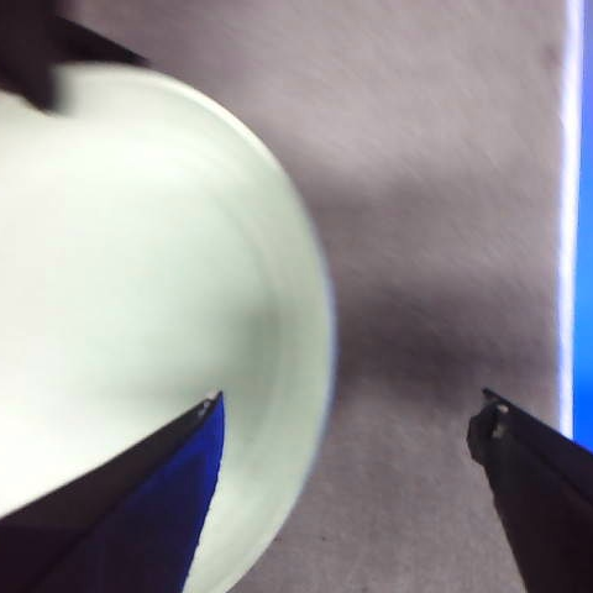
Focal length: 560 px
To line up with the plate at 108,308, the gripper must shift left.
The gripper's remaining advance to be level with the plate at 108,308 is 0.101m.
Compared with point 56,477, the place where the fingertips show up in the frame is higher.
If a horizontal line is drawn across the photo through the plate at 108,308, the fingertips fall below it.
